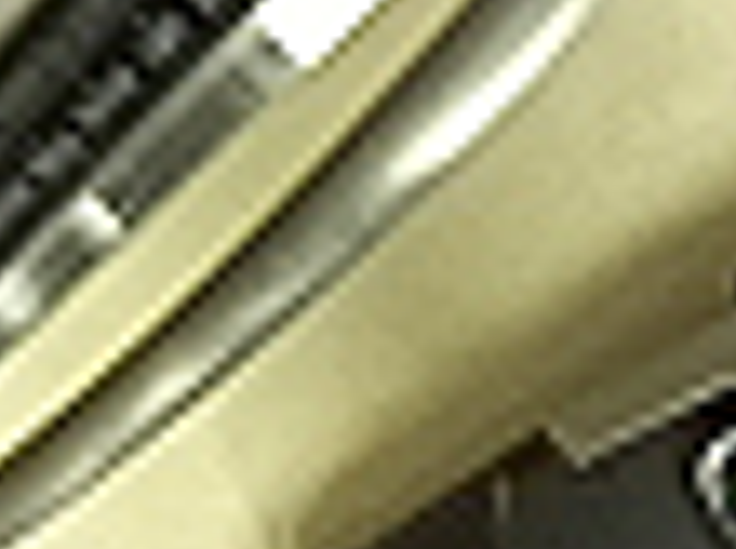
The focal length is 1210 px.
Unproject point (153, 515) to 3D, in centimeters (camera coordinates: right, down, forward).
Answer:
(-21.3, 24.7, 126.5)

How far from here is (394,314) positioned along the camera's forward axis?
1052mm

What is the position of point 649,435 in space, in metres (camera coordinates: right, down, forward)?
(0.159, 0.091, 0.669)

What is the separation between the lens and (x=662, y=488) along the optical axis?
0.665 m

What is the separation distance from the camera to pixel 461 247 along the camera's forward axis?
1.005 m

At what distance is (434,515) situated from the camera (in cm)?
82.9

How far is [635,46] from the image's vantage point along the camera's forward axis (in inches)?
35.06

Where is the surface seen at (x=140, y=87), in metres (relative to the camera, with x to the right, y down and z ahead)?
(-0.042, -0.036, 0.239)

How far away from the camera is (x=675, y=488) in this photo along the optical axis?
0.660 meters

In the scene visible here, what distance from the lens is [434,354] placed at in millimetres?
1039

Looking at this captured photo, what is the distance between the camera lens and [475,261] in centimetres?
100.0

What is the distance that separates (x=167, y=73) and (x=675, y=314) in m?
0.740

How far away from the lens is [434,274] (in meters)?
1.022
